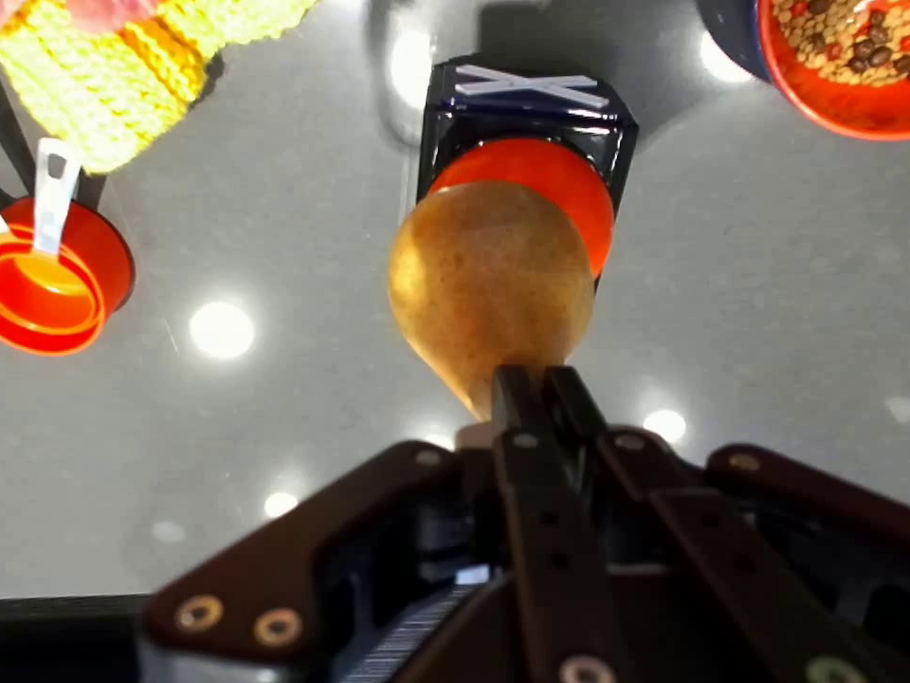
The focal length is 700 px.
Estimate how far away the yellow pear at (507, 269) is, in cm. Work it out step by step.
True size ~ 5.7 cm
Opposite edges: (410, 343), (571, 221)
Apparent size = sqrt((571 - 410)**2 + (343 - 221)**2) = 202 px
Distance from the camera = focal length * true size / apparent size = 700 * 5.7 / 202 = 19.8 cm
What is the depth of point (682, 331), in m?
0.449
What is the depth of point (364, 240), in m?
0.428
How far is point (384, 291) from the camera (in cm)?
44.9
